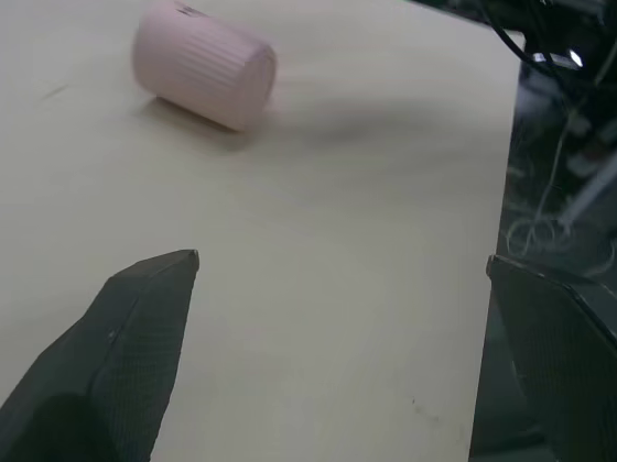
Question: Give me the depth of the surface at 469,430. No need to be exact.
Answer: 216 mm.

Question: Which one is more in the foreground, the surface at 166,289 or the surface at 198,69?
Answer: The surface at 166,289.

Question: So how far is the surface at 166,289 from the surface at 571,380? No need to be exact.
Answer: 72 mm.

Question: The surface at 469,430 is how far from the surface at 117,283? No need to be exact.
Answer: 205 mm.

